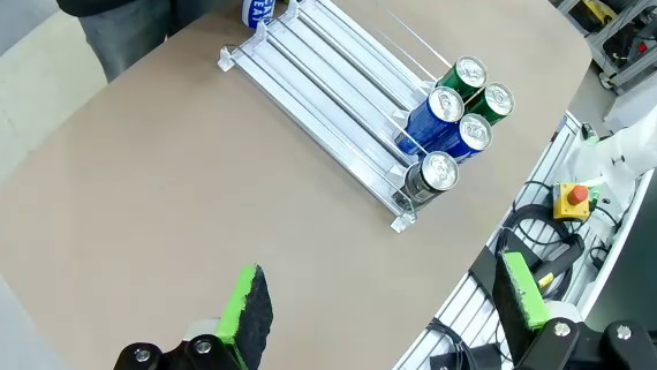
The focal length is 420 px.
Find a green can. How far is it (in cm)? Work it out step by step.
Position in the image: (492, 103)
Edge pixels: (480, 92), (504, 117)
Apparent size = √((504 − 480)² + (117 − 92)²) = 35 px
True size ≈ 4.9 cm
Depth = focal length × true size ÷ apparent size = 420 × 4.9 ÷ 35 = 58.8 cm
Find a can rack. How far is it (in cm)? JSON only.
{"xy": [344, 82], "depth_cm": 66.4}
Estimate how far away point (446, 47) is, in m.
0.756
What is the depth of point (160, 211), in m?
0.531
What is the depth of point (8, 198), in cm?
46.6
